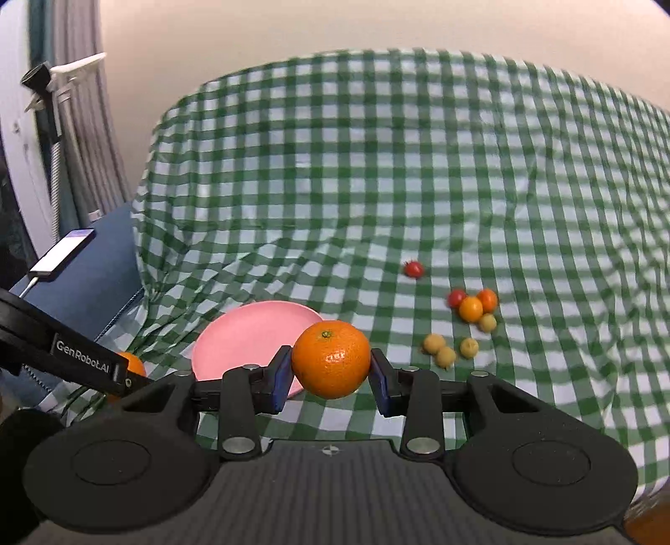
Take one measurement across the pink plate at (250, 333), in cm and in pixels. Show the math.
Actual span ~ 19.5 cm
Opposite edges: (192, 352), (321, 317)
Apparent span = sqrt((321 - 192)**2 + (352 - 317)**2) = 134 px
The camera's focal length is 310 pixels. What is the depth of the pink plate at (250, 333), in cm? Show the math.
Distance from the camera = focal length * actual span / apparent span = 310 * 19.5 / 134 = 45.1 cm
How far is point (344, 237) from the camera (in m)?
0.648
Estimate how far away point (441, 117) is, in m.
0.607
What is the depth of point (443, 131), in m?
0.614
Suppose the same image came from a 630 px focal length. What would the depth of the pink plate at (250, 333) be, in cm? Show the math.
Distance from the camera = focal length * actual span / apparent span = 630 * 19.5 / 134 = 91.7 cm
